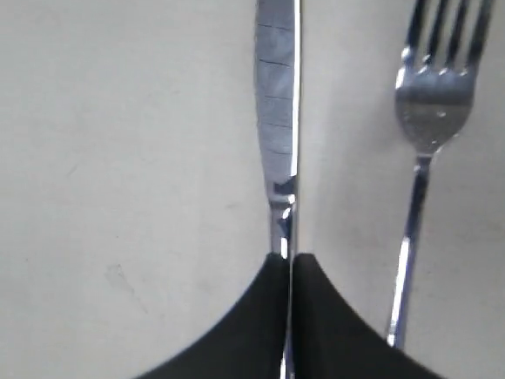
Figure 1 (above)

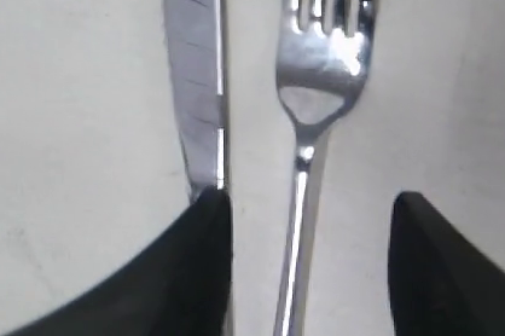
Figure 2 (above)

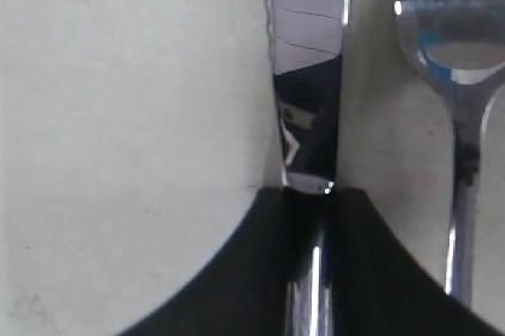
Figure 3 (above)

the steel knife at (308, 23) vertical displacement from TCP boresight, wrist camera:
4.5 centimetres up
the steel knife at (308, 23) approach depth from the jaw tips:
0.7 centimetres
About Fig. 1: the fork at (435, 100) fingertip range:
8.6 centimetres
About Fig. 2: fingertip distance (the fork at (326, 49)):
5.8 centimetres
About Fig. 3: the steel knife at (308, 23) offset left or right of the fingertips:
0.1 centimetres to the right
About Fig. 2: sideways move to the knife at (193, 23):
2.9 centimetres to the left
